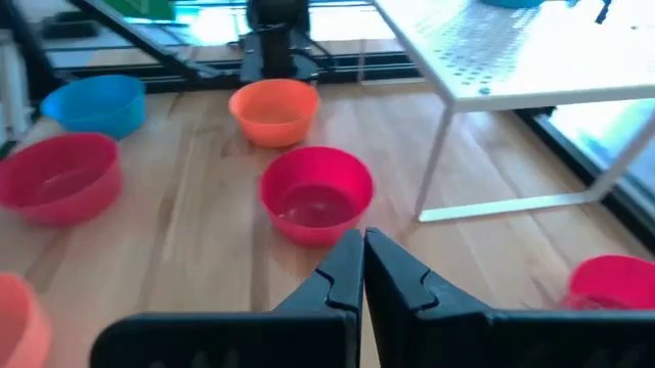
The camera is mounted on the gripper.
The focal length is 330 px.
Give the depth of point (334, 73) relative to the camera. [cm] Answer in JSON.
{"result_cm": 57}

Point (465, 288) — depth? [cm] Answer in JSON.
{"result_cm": 31}

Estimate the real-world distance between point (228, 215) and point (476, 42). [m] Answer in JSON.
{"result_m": 0.32}

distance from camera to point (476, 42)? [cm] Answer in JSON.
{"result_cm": 33}

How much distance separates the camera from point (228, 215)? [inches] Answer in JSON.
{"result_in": 14}

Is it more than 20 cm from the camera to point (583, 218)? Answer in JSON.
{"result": true}

